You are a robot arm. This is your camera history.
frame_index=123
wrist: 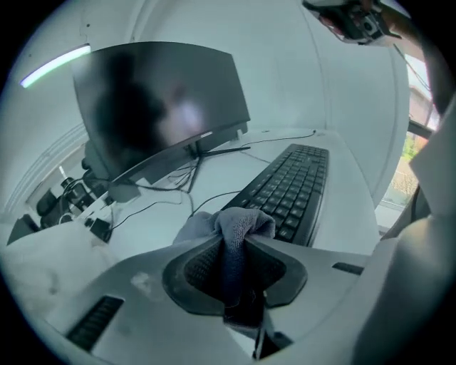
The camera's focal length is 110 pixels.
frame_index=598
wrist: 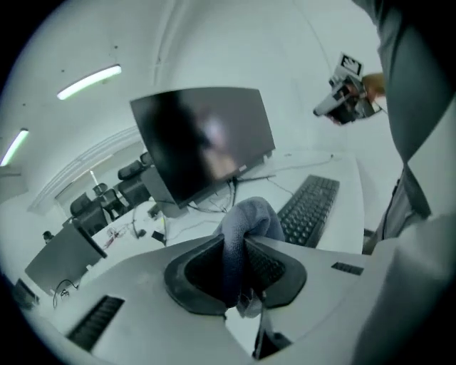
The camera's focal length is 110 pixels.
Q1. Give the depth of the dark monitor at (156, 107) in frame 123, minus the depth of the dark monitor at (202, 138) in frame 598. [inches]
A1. -5.3

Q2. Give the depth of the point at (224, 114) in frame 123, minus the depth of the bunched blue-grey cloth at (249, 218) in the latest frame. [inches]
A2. 11.4

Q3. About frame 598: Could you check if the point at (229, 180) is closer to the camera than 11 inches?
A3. no

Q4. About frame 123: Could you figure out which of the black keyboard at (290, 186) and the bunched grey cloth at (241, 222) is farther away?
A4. black keyboard

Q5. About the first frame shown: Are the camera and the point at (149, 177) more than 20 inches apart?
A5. no

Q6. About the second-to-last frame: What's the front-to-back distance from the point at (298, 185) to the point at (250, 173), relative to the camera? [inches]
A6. 4.5

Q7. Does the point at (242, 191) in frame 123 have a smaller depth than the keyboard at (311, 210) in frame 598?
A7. yes

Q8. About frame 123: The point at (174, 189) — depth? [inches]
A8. 12.2

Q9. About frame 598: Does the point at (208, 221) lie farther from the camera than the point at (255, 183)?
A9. no

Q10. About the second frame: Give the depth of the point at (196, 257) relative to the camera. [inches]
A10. 2.5

